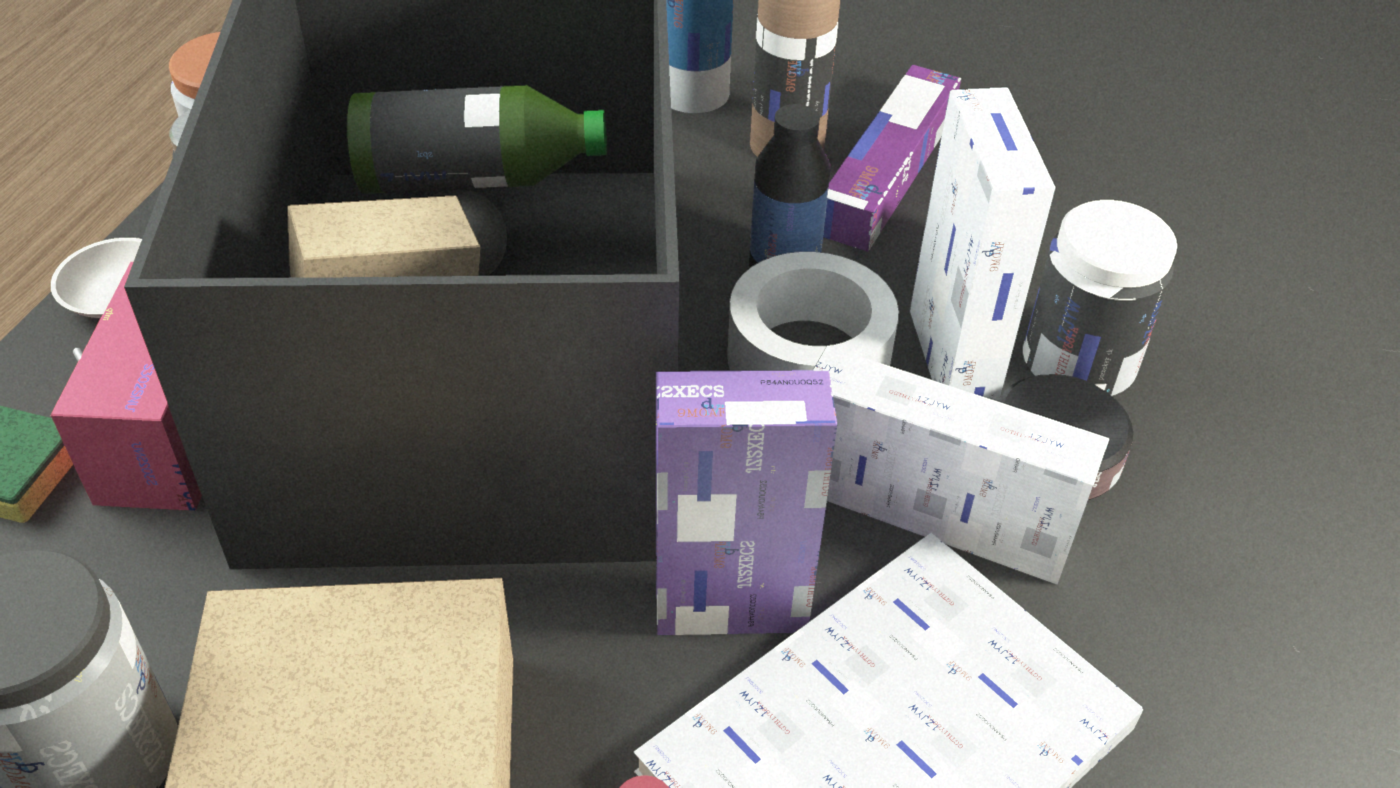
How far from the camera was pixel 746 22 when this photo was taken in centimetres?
122.7

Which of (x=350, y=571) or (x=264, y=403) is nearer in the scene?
(x=264, y=403)

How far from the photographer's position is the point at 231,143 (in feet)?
2.60

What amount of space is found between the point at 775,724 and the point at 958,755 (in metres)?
0.10

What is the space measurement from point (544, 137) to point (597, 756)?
0.41 m

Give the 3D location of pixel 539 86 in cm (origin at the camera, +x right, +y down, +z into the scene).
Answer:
(-11.8, -22.7, 100.3)

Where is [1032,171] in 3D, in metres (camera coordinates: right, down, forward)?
(0.189, -0.127, 0.775)

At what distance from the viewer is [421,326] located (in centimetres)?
66.3

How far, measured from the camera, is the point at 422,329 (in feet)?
2.18

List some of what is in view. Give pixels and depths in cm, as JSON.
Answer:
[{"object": "bottle", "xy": [464, 138], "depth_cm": 89.9}]

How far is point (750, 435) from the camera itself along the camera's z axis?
651 mm

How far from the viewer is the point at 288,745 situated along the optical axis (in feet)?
2.07

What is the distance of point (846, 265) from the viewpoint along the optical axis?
3.030 ft

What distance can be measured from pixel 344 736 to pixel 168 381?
7.87 inches

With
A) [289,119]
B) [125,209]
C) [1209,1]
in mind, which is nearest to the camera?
[289,119]

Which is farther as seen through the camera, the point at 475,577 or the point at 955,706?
the point at 475,577

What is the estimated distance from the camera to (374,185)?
0.92 meters

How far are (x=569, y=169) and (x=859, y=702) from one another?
0.51 metres
